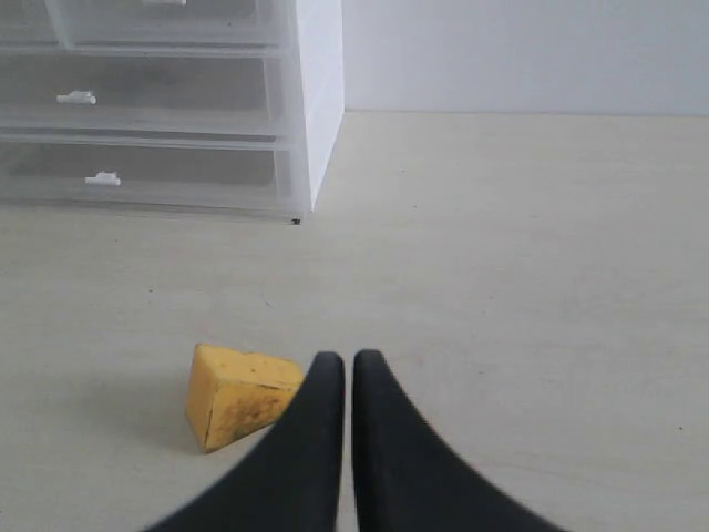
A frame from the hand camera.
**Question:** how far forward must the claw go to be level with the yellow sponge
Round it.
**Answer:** 5 inches

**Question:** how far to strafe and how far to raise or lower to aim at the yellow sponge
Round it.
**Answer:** Left: 2 inches, down: 4 inches

